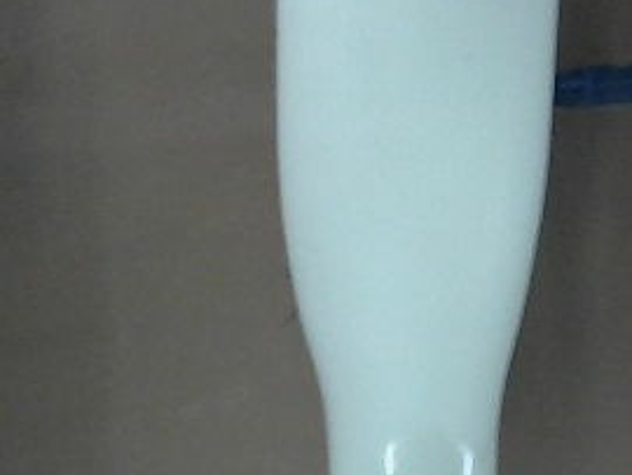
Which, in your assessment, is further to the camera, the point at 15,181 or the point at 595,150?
the point at 595,150

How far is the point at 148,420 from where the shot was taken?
10.94 inches

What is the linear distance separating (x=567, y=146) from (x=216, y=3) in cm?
9.9

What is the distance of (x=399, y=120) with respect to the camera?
0.464 feet

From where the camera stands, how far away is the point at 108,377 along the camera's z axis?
10.89 inches

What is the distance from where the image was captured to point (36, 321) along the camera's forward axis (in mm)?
274

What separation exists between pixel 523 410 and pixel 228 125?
10.9cm

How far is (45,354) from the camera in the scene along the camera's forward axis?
27.4 centimetres

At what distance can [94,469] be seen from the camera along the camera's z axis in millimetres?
276

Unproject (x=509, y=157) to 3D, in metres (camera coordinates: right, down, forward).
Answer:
(0.025, -0.010, 0.145)

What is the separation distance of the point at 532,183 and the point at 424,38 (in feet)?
0.081

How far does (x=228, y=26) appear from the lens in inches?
11.02

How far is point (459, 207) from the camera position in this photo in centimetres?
14.2

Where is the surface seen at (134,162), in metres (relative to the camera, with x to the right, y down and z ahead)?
(-0.045, -0.018, 0.277)

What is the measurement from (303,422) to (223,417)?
21 millimetres

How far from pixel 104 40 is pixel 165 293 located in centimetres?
6.4

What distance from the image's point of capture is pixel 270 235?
282 millimetres

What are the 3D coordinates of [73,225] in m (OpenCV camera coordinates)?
(-0.060, -0.003, 0.275)

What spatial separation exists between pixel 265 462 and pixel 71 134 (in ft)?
0.317
